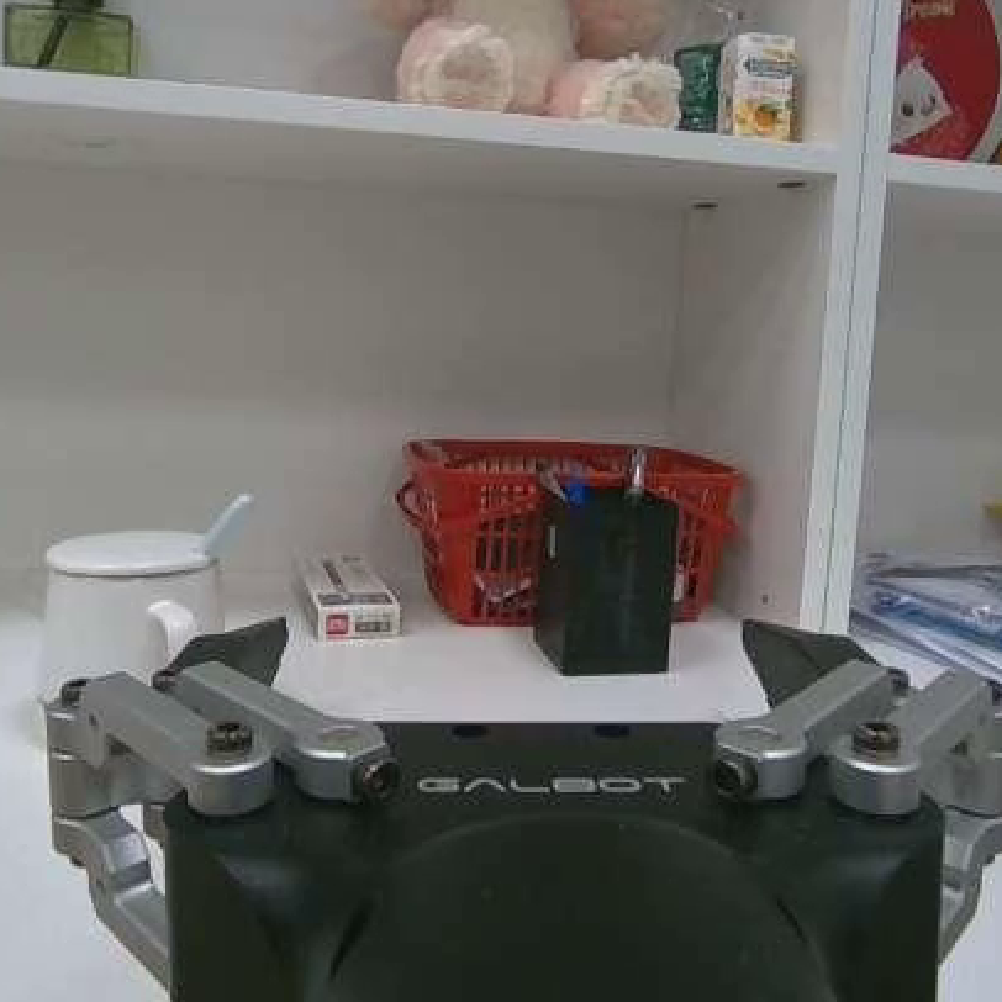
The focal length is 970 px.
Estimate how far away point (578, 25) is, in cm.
74.0
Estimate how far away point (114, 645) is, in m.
0.450
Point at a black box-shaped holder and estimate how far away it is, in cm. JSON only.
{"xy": [600, 581], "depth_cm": 60.4}
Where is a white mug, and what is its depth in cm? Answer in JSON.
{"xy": [127, 608], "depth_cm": 45.1}
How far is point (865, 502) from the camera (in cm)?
93.5
